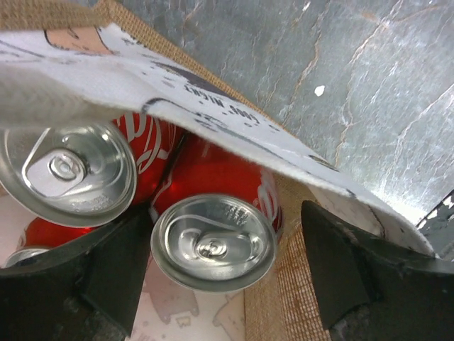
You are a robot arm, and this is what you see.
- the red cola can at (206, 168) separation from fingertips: 0.041 meters
